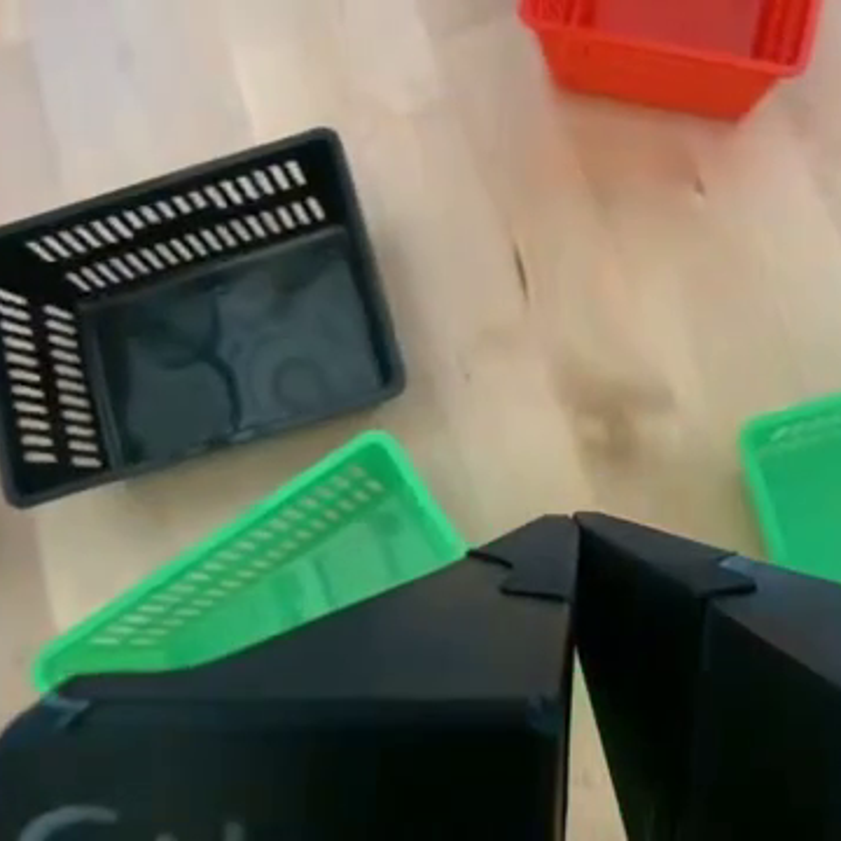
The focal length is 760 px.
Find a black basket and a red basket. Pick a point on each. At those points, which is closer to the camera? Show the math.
Black basket: at (185, 314), depth ≈ 33.7 cm
Red basket: at (692, 57), depth ≈ 28.3 cm
Comparison: 28.3 < 33.7
Answer: red basket
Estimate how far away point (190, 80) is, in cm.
34.7
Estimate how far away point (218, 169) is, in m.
0.28
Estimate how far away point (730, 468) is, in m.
0.29
